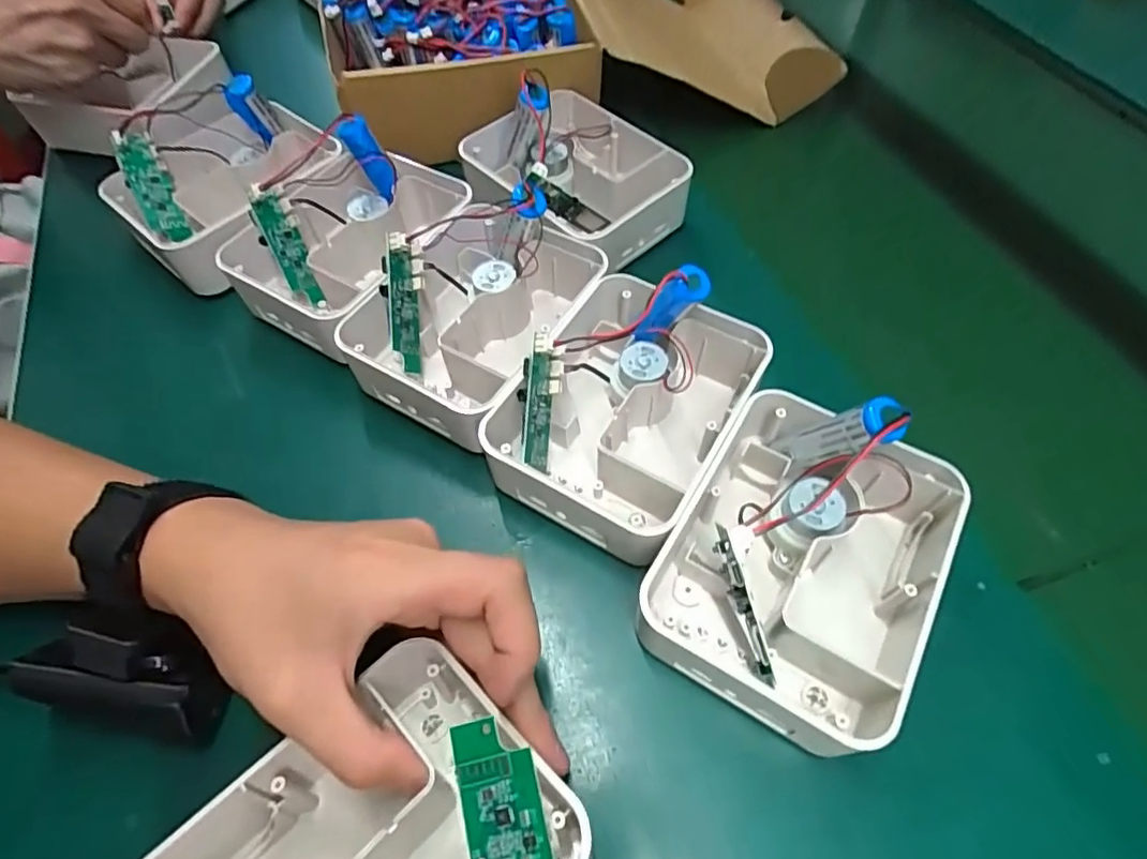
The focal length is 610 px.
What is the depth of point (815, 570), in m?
0.237
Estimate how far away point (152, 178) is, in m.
0.383
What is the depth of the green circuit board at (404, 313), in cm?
31.8
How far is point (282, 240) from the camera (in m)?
0.348
